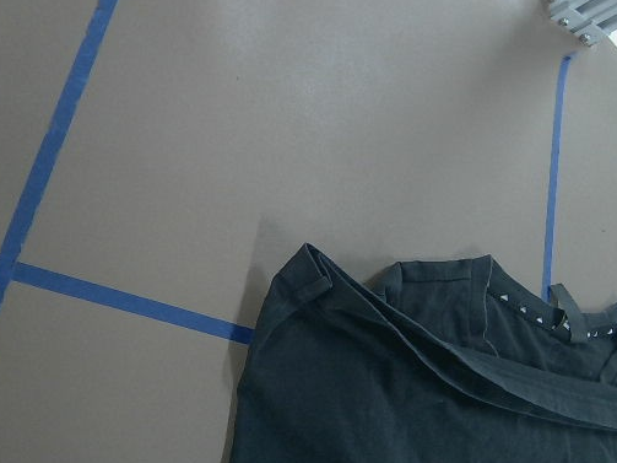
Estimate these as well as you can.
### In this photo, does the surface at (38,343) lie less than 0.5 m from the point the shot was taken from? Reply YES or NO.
YES

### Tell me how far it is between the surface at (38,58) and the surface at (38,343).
Looks like 0.158 m.

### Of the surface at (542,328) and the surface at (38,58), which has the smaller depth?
Should be the surface at (38,58).

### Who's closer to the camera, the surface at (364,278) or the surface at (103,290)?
The closer one is the surface at (103,290).

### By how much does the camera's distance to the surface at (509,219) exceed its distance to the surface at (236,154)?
About 0.114 m.

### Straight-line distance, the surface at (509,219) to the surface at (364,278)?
That's roughly 0.158 m.

